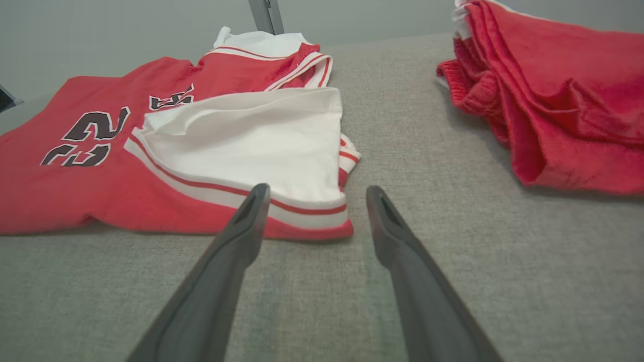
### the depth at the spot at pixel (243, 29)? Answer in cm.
59.6 cm

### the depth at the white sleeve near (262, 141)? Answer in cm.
16.5 cm

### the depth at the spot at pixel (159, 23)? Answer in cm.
60.4 cm

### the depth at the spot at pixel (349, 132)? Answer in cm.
18.2 cm

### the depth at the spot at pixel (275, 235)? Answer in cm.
13.1 cm

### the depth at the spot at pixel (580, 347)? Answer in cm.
8.9 cm

